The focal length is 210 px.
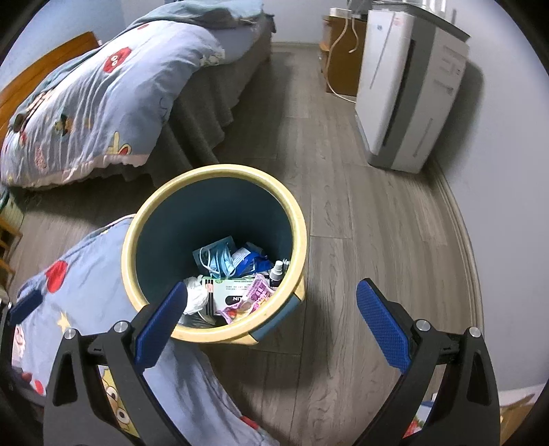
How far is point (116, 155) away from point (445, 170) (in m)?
0.94

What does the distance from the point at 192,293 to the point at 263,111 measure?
0.90m

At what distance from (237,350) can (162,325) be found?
16.00 inches

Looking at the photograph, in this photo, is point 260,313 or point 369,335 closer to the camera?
point 260,313

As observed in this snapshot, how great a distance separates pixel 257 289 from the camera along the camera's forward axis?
367 millimetres

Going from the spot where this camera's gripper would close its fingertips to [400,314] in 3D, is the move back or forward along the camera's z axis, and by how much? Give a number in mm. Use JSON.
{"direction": "back", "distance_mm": 58}

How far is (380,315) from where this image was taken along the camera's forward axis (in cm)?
7.8

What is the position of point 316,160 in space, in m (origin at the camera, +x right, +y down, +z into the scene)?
(0.159, -0.231, 0.715)

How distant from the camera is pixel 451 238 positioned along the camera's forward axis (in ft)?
1.70

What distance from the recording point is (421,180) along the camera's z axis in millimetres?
657

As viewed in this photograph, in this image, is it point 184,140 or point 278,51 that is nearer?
point 184,140

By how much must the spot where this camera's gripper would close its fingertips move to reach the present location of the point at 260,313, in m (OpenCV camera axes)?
(-0.013, 0.055, 0.076)

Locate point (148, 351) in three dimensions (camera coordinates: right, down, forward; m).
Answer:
(-0.048, 0.049, 0.061)

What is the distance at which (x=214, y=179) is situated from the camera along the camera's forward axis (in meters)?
0.33

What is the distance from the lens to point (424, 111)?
455 mm

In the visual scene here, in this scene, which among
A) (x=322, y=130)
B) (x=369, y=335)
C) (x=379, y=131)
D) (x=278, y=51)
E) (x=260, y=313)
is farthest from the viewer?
(x=278, y=51)

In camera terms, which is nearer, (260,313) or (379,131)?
(260,313)

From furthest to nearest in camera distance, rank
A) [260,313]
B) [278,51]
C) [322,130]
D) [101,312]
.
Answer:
1. [278,51]
2. [322,130]
3. [101,312]
4. [260,313]

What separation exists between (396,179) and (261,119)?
2.069 ft

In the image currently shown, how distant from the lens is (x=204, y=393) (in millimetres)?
225

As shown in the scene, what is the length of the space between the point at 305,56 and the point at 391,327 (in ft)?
7.74

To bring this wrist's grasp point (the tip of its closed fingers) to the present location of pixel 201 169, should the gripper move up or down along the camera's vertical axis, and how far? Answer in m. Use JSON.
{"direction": "up", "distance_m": 0.127}

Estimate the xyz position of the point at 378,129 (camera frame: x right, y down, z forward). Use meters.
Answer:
(0.356, -0.315, 0.583)

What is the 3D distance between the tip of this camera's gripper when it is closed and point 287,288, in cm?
9.6

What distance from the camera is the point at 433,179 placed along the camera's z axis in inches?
24.37

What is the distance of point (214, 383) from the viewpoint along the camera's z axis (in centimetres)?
26.8
